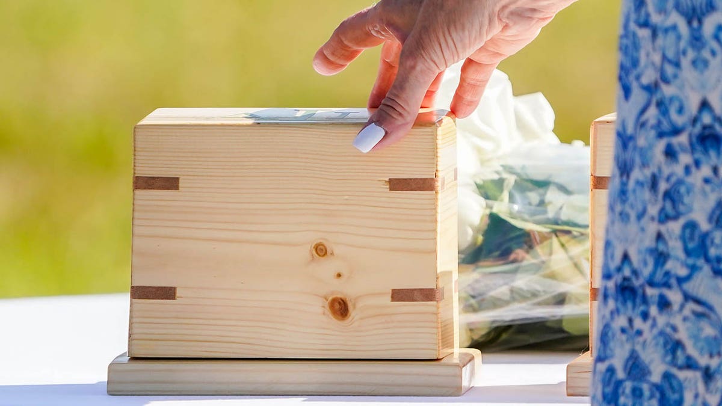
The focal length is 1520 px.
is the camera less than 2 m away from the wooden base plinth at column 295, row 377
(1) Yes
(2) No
1
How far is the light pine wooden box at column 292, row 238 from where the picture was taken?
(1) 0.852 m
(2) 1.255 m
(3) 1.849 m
1
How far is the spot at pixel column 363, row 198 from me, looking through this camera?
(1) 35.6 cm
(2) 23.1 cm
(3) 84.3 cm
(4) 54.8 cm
3
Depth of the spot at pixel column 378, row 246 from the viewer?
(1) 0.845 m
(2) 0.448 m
1
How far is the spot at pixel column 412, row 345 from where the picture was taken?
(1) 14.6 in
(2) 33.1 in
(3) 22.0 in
2
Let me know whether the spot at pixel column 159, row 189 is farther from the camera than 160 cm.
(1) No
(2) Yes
1
